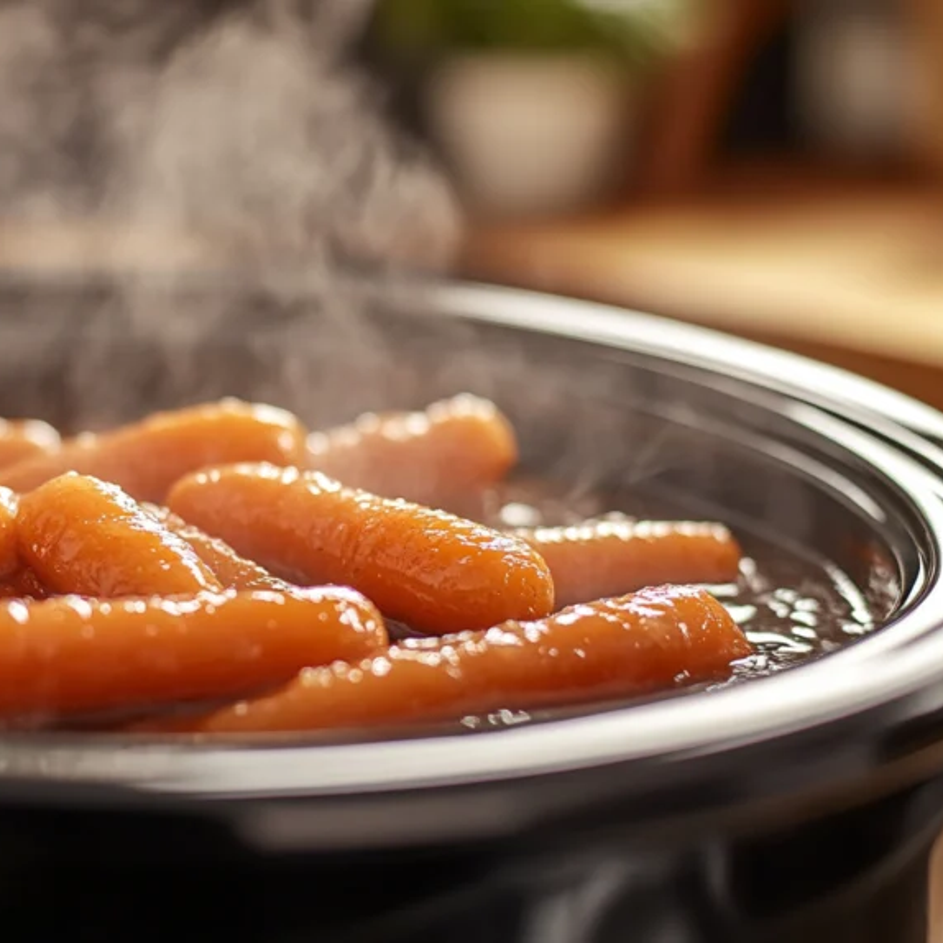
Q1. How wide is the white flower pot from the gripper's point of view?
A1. Approx. 0.11 m

